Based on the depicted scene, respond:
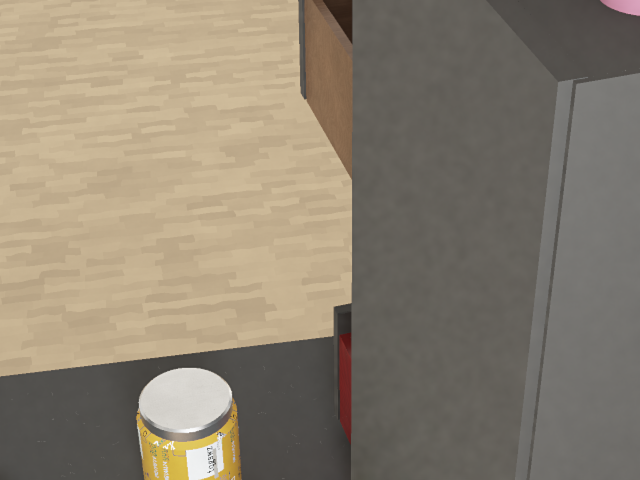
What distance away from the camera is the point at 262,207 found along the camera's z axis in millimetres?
2766

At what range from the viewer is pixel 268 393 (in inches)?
54.03

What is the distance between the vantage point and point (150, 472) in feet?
3.927

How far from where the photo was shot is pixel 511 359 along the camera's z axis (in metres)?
0.750

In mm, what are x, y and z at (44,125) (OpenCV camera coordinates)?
(-619, -257, 3029)

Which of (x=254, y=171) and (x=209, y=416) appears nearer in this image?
(x=209, y=416)

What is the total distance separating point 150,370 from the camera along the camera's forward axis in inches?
55.20

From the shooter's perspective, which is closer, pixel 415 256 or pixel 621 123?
pixel 621 123

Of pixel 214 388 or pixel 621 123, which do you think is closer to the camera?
pixel 621 123

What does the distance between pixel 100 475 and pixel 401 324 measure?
18.00 inches

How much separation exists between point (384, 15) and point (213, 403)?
44.9 cm

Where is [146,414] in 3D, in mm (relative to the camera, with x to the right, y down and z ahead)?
(-150, 151, 1166)

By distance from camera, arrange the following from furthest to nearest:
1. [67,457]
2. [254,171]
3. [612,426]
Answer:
[254,171] > [67,457] > [612,426]

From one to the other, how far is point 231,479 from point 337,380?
0.481ft

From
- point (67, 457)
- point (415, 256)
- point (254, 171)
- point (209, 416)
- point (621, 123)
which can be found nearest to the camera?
point (621, 123)

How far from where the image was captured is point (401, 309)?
945 mm

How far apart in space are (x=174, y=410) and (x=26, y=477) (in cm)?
20.6

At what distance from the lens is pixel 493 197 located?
731mm

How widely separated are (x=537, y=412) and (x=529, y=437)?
2.3 cm

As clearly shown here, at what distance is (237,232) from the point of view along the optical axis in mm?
2699

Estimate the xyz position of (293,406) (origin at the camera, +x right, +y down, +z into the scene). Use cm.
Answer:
(-2.7, 16.8, 135.7)

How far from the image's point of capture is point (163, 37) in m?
3.352

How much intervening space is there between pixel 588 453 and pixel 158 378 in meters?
0.517
